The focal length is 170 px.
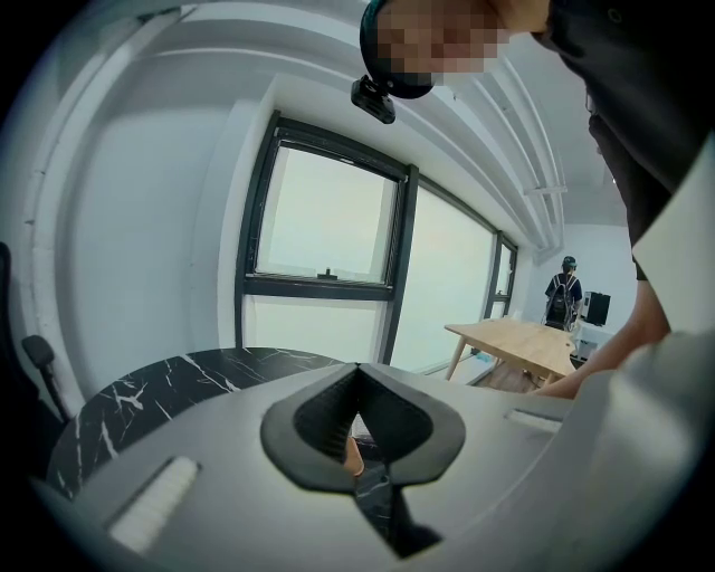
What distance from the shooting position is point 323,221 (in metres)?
0.91

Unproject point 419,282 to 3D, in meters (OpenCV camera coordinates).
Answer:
(0.484, -0.005, 1.256)

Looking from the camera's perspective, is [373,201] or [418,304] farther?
[418,304]

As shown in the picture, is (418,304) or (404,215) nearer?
(404,215)

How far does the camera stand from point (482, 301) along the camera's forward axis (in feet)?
5.97

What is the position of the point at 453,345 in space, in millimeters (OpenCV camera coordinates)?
(1072, 705, 1668)

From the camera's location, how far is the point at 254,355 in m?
0.47

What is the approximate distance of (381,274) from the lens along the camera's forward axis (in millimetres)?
1116

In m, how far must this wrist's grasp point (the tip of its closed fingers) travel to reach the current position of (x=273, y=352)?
0.54

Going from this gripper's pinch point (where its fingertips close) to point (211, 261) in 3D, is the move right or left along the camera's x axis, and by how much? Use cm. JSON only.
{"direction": "left", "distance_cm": 45.0}

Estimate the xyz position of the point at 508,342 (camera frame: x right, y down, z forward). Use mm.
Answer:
(891, 351, 759)

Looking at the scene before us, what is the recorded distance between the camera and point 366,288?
3.335ft

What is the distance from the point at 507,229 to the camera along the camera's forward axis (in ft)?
5.29

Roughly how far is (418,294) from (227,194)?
1282 millimetres

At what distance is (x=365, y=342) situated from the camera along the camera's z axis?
3.761ft

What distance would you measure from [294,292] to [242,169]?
59.5 cm

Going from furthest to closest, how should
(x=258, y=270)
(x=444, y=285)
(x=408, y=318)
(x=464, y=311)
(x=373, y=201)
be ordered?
(x=464, y=311) > (x=444, y=285) > (x=408, y=318) > (x=373, y=201) > (x=258, y=270)

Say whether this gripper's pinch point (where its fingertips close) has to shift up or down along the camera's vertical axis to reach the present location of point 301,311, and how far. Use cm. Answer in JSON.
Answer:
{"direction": "down", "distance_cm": 10.8}

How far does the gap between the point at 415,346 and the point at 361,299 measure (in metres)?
0.75

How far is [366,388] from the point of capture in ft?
0.31

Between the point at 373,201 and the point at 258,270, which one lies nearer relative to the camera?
the point at 258,270

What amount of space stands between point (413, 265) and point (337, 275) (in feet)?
1.90

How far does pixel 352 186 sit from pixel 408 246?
20.32 inches

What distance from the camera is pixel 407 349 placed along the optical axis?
1.32 meters

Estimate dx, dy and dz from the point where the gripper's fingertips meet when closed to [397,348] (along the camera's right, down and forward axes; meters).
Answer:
(0.312, 0.467, 1.160)

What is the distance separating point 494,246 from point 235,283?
259.0 cm

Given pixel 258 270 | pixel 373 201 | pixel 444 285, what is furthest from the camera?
pixel 444 285
